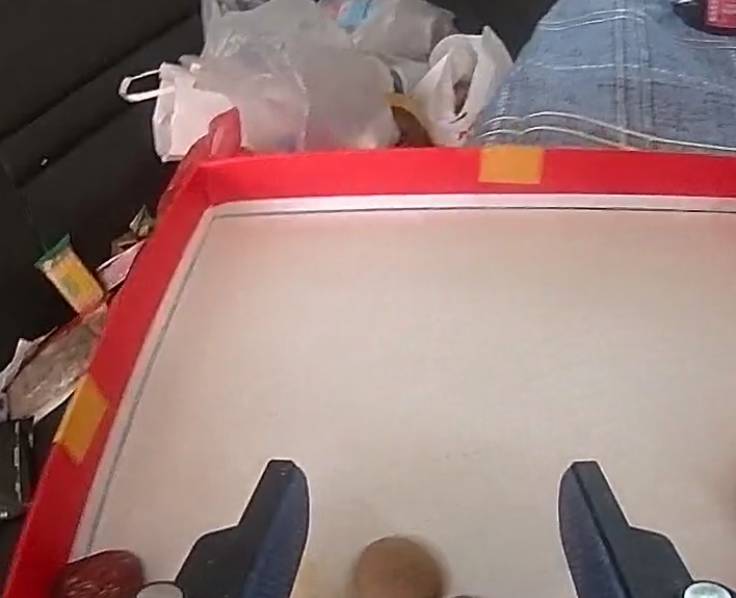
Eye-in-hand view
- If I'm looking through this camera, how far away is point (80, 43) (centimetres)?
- About 84.3 centimetres from the camera.
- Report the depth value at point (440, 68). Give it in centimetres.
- 91.1 centimetres, roughly.
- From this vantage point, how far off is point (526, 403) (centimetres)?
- It's about 19.6 centimetres away.
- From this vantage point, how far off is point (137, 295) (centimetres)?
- It's roughly 22.1 centimetres from the lens.
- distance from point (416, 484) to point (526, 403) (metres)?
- About 0.045 metres apart.
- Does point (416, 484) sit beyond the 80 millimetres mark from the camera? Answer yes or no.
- Yes.
